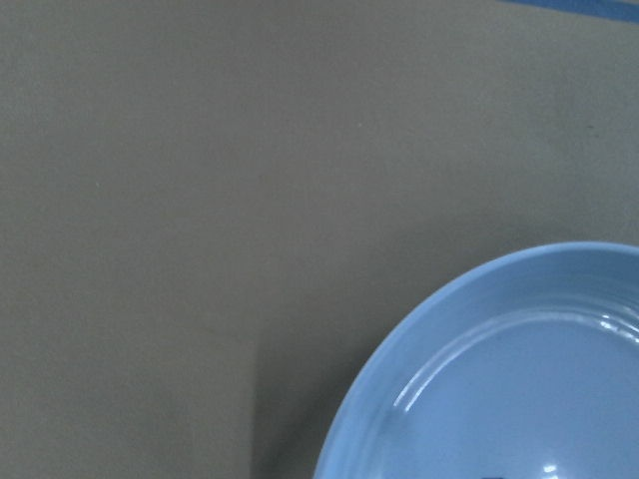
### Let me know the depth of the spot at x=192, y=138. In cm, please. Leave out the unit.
17.1

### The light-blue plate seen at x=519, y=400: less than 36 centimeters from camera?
yes

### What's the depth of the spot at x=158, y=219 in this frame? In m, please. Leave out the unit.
0.166

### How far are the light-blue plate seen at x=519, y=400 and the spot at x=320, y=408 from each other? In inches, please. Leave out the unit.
2.8

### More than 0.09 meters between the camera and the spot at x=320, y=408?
yes

